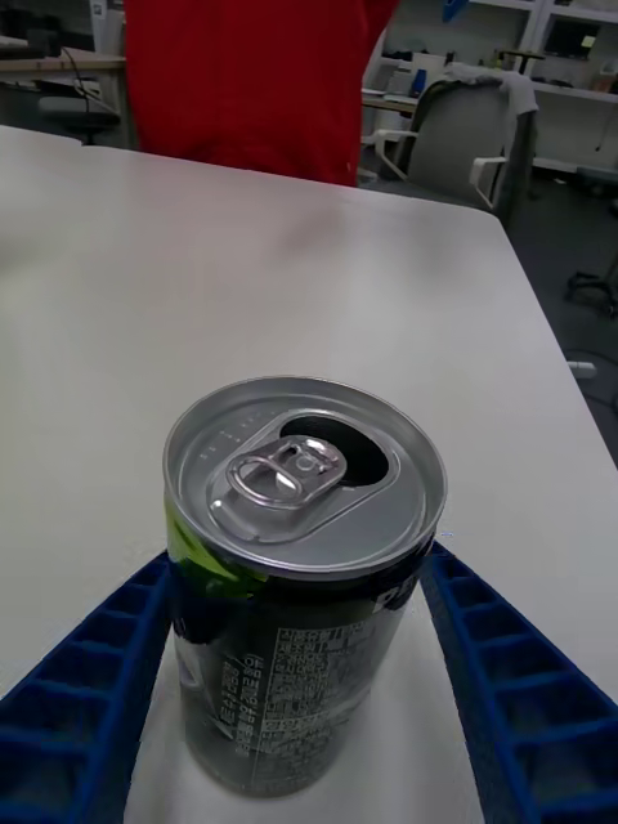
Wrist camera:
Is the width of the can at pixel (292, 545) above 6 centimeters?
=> Nope.
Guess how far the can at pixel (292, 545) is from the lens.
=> Its depth is about 0.081 meters.
